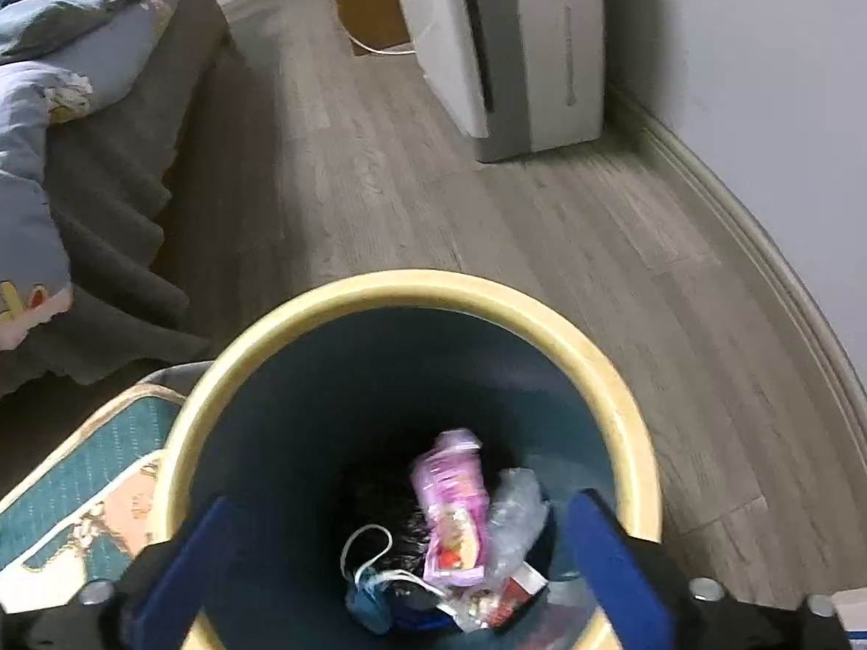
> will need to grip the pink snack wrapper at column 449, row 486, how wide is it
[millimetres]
Roughly 50 millimetres.
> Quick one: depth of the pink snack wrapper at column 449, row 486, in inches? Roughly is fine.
I'd say 14 inches.
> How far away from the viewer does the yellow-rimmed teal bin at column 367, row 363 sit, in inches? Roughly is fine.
Roughly 12 inches.
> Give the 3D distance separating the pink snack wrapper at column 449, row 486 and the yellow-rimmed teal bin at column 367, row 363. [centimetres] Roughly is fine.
~12 centimetres
